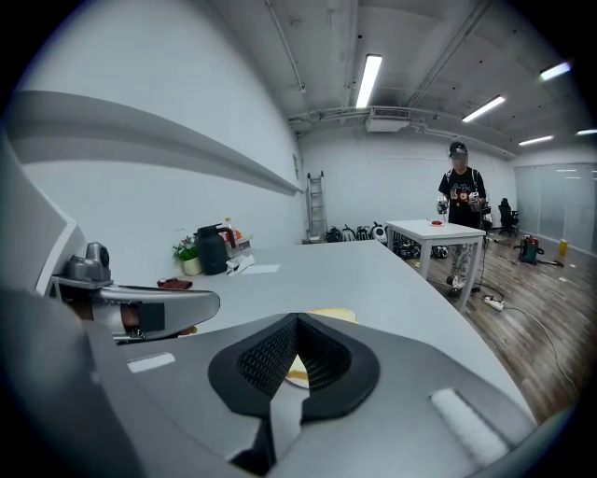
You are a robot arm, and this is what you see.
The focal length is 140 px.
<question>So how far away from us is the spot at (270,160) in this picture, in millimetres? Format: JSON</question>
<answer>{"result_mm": 1035}</answer>
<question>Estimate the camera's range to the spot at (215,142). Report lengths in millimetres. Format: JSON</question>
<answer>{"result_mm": 464}</answer>
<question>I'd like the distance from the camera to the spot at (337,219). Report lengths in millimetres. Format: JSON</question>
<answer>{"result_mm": 2314}</answer>
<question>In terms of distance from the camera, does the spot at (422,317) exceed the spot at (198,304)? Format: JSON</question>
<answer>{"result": true}</answer>
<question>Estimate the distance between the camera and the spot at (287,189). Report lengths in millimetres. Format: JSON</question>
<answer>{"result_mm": 1690}</answer>
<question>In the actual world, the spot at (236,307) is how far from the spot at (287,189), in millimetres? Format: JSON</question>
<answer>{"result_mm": 1641}</answer>
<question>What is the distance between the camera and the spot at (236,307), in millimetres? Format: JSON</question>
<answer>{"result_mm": 241}</answer>
